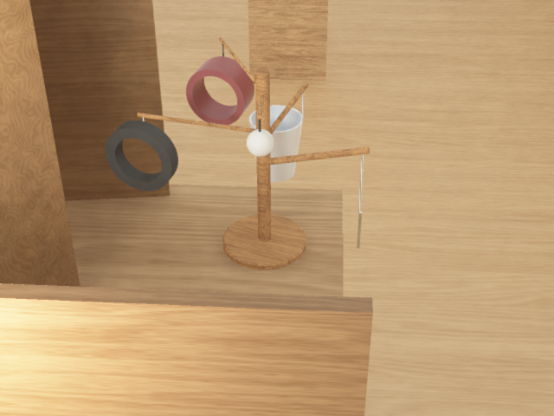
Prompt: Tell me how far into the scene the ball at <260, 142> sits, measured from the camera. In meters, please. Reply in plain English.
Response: From the lens, the ball at <260, 142> is about 1.23 meters away.

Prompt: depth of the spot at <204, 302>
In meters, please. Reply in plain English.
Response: Measured from the camera, the spot at <204, 302> is 0.78 meters away.

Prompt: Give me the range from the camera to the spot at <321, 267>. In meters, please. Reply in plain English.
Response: The distance from the camera to the spot at <321, 267> comes out to 1.42 meters.

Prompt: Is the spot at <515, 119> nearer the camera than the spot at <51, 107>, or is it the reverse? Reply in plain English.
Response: In the depth comparison of the spot at <515, 119> and the spot at <51, 107>, the closer one is the spot at <51, 107>.

